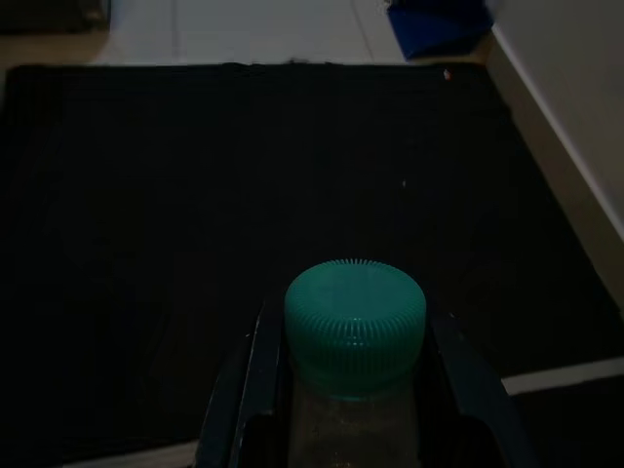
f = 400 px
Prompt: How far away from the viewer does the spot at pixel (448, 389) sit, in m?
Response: Roughly 0.068 m.

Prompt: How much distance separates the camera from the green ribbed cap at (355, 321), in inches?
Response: Roughly 2.7 in.

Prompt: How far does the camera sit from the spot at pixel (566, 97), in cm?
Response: Roughly 78.9 cm.

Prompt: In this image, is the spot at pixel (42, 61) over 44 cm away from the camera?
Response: Yes.

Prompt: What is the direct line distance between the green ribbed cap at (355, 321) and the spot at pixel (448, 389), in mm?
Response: Roughly 20 mm.

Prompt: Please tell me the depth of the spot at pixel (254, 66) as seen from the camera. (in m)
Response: Roughly 0.927 m.

